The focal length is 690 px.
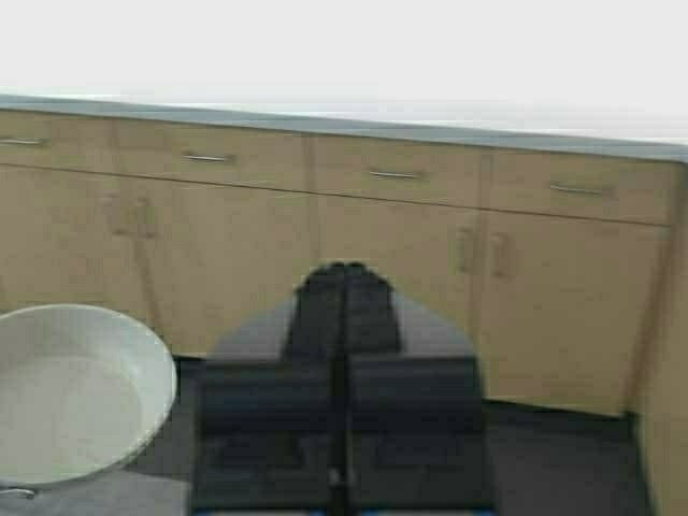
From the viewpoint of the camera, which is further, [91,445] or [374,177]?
[374,177]

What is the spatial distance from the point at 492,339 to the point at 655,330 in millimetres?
318

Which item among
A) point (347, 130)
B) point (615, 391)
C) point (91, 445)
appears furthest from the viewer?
point (615, 391)

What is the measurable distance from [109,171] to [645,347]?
3.687ft

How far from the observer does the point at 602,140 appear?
45.37 inches

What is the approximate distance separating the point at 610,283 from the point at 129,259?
3.244ft

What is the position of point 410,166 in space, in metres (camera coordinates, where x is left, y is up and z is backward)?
(-0.064, 0.135, -1.241)

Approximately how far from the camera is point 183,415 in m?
1.522

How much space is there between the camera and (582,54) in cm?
116.5

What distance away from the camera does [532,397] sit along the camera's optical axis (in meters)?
1.502

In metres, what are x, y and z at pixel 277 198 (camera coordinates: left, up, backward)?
(0.185, 0.083, -1.327)

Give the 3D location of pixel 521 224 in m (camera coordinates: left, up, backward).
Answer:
(-0.271, 0.032, -1.272)

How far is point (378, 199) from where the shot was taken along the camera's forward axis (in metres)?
1.293

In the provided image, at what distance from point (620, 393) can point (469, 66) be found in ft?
2.509

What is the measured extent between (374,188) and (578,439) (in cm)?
70.4

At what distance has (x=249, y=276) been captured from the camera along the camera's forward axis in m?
1.452

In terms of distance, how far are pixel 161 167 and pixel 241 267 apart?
0.859 feet

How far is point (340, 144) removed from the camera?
1.239 meters

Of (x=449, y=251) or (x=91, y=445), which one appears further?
(x=449, y=251)

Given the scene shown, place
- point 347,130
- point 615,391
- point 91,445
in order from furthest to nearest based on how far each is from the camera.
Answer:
point 615,391 → point 347,130 → point 91,445

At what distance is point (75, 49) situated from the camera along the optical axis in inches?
53.09

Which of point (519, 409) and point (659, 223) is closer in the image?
point (659, 223)

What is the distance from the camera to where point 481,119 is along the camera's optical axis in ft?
3.933
